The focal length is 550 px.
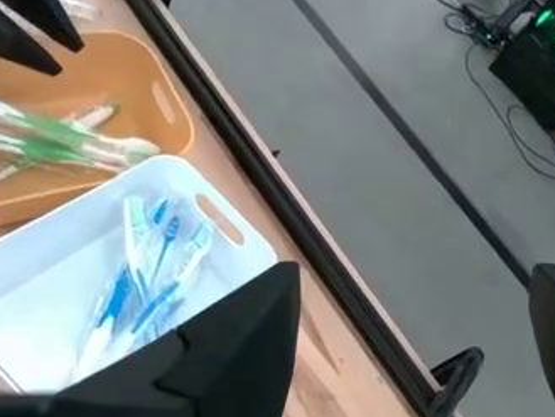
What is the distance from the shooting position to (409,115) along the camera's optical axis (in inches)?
91.24

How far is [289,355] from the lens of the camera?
9.8 cm

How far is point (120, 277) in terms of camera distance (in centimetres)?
43.9

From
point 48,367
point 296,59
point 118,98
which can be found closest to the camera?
point 48,367

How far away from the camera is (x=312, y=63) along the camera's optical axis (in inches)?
89.06

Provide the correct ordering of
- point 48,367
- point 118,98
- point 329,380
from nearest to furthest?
point 48,367 < point 329,380 < point 118,98

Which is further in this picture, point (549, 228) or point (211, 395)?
point (549, 228)

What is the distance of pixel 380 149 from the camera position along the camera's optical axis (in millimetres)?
2115

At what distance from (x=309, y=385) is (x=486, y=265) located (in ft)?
5.489

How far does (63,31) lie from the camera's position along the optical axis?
424mm

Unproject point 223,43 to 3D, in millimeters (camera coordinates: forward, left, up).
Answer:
(2119, 197, 629)

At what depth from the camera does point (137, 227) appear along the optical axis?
1.497 ft

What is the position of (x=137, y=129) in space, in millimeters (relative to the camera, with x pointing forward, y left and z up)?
(563, 134, 78)

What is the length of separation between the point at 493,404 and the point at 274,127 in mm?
1178

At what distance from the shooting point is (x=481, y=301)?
1877 millimetres

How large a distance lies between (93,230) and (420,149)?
191.2 cm

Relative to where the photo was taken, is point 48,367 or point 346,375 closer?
point 48,367

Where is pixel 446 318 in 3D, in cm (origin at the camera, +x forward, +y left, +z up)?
(177.5, -56.2, -36.6)

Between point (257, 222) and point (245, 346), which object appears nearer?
point (245, 346)

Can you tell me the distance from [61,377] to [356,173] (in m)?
1.648

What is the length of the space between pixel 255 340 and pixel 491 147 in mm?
2568

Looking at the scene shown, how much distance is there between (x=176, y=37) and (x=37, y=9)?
0.823 feet

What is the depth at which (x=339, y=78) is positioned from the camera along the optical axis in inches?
89.55
